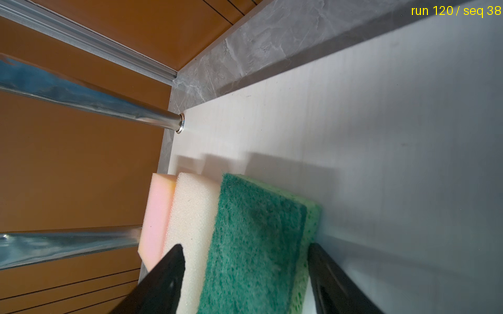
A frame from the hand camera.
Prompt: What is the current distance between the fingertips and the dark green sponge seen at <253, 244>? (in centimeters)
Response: Approximately 1.4 centimetres.

